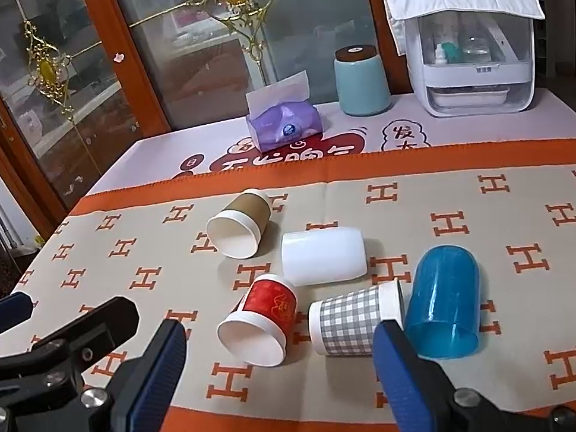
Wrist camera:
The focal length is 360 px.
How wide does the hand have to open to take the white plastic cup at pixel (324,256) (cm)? 6.3
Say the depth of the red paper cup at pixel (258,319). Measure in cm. 33.2
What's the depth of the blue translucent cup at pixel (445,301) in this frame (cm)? 29.2
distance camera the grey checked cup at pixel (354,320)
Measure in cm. 30.9
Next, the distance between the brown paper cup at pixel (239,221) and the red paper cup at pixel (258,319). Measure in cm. 15.9
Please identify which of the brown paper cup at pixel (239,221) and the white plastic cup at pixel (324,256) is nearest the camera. white plastic cup
